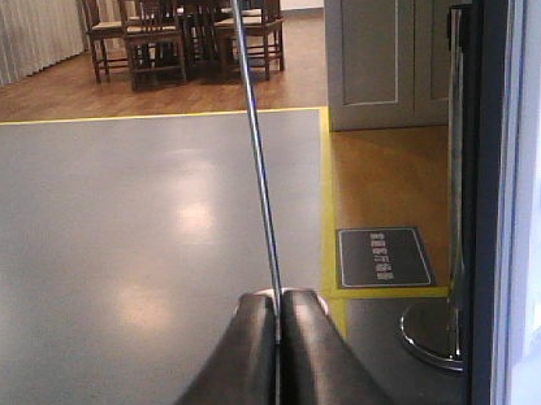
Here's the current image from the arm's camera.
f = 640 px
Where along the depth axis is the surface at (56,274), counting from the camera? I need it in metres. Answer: 2.30 m
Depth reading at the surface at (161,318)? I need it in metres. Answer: 1.96 m
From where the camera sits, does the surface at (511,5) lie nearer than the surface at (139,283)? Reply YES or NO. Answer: YES
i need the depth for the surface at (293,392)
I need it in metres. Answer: 0.09 m
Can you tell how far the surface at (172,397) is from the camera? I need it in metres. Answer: 1.62 m
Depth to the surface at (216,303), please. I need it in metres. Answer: 2.02 m
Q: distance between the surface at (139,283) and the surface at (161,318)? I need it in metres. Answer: 0.26 m
